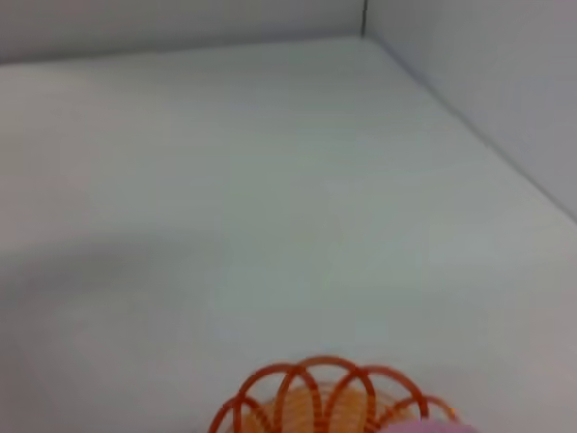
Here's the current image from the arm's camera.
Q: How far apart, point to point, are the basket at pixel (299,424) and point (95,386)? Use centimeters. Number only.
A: 11.5
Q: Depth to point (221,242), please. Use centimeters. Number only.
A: 43.6
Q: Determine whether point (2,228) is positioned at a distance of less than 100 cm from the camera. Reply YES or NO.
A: YES
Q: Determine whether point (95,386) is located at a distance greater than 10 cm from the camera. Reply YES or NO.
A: YES
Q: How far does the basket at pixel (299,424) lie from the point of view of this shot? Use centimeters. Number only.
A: 29.7
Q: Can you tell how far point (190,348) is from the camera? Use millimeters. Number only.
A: 360
